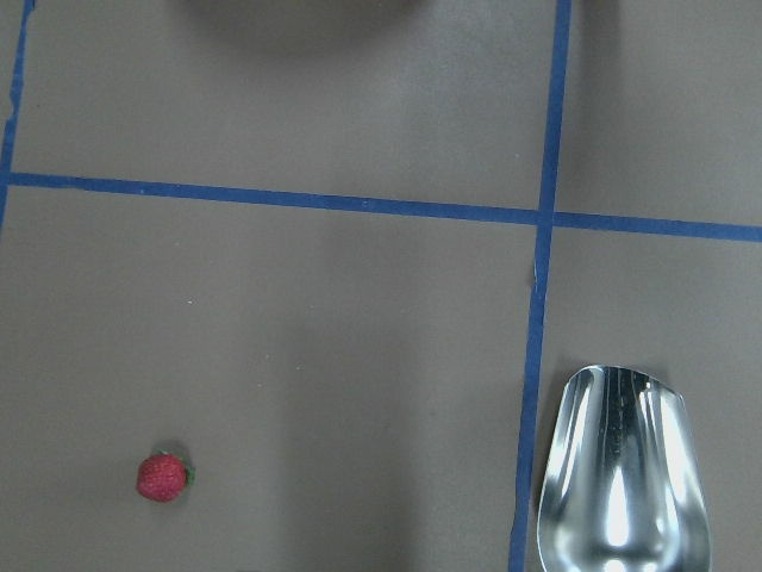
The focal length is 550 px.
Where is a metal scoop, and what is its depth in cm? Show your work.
Position in the image: (623, 509)
Endpoints: (547, 468), (697, 468)
Span in pixels = 697 - 547 = 150 px
Physical span ≈ 9.1 cm
Depth = focal length * physical span / span in pixels = 550 * 9.1 / 150 = 33.4 cm
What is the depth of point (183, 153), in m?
0.402
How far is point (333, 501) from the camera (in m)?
0.373
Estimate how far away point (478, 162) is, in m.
0.379
